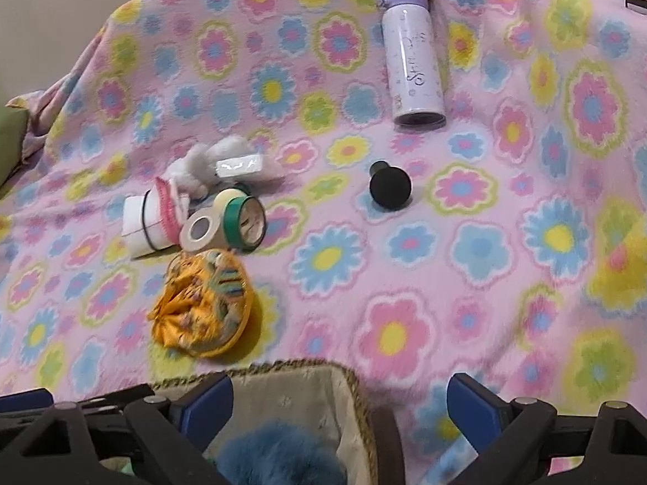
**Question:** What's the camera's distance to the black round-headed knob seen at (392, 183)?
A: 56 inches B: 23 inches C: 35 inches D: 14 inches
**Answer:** D

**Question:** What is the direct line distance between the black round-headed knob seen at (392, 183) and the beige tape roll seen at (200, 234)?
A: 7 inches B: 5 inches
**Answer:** A

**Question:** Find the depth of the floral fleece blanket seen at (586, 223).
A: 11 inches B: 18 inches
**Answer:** A

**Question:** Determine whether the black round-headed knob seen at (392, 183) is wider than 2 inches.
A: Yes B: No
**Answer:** B

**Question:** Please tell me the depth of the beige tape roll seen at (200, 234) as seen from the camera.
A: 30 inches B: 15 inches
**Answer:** B

